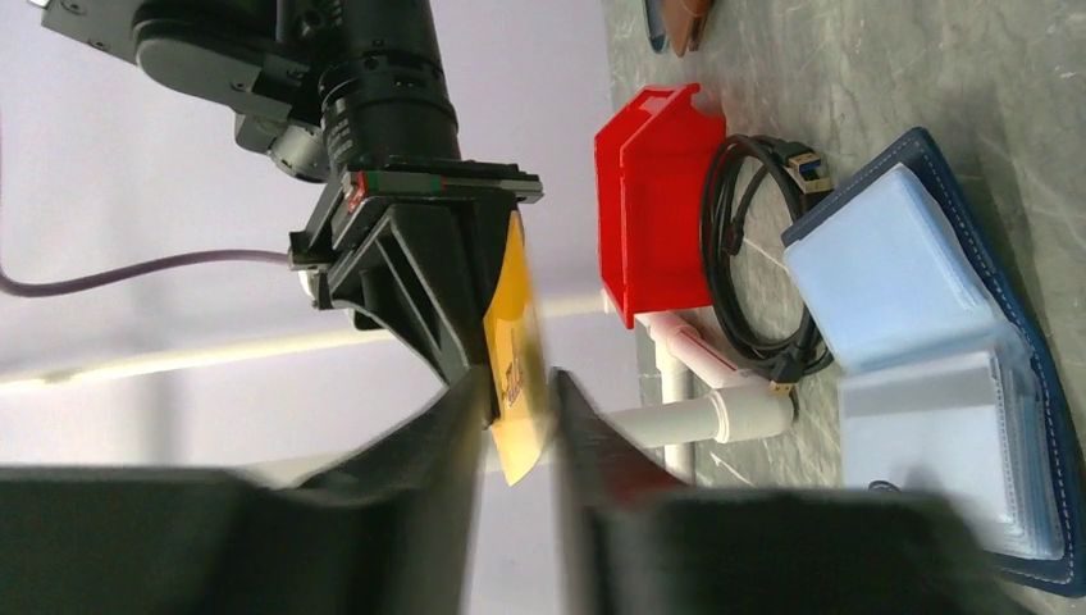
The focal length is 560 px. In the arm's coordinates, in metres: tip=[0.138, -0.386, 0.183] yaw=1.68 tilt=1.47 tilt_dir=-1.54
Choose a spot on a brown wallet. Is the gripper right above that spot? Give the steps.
Brown wallet: pixel (680, 26)
Going straight down, the gripper lands: right of the picture
Error right in the picture ≈ -0.349 m
Error up in the picture ≈ -0.034 m
Picture right, in the arm's axes = (cos(yaw), sin(yaw)) = (cos(1.68), sin(1.68)) = (-0.109, 0.994)
Picture up, in the arm's axes = (-sin(yaw), cos(yaw)) = (-0.994, -0.109)
Move = error right × picture right + error up × picture up = -0.349 × (-0.109, 0.994) + (-0.034) × (-0.994, -0.109) = (0.072, -0.343) m
New position = tip + move = (0.138, -0.386) + (0.072, -0.343) = (0.210, -0.729) m
Distance to move = √(0.072² + (-0.343)²) = 0.350 m
Lined up (within 0.02 m)? 0.350 ≥ 0.02, so no
